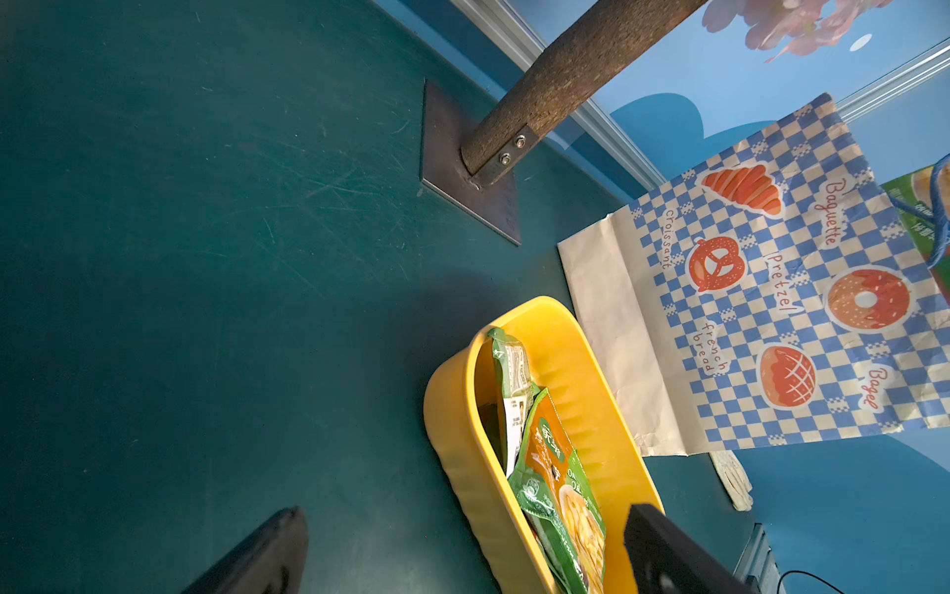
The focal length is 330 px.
how far to the metal base plate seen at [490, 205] from gripper tips in each direction
(in millimeters)

Looks like 22 mm to the right, 27 mm up and 299 mm forward.

How far forward must the end effector still travel before its fingertips draw level with the packet seen at [549, 483]? (in millimeters)

Around 84 mm to go.

Where does the yellow tray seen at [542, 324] sit, left or right, with respect to the gripper?

Easy: right.

Give me the depth of the yellow tray. (in millimeters)

Estimated at 276 mm.

Which side would I find the packet seen at [549, 483] on relative to my fingers, left or right?

It's right for the packet seen at [549, 483].

